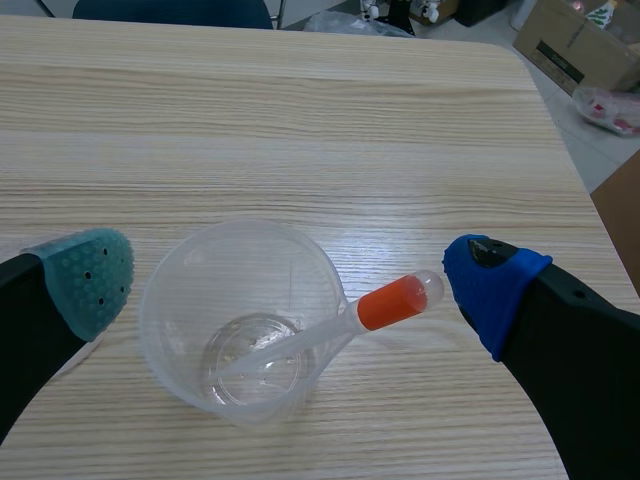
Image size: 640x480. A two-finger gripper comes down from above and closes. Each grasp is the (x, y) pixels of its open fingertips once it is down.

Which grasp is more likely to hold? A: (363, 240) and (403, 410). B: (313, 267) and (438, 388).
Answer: B

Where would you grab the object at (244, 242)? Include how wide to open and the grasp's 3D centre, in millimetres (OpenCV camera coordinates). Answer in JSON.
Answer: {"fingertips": [[154, 260], [232, 290]], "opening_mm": 40, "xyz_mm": [-62, 17, 180]}

